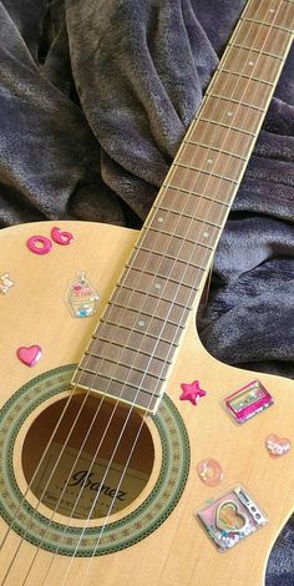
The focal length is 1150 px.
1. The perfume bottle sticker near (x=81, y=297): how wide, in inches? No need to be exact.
1 inch, roughly.
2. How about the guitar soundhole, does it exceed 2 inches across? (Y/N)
Y
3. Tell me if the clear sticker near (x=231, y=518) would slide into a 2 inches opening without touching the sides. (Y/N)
Y
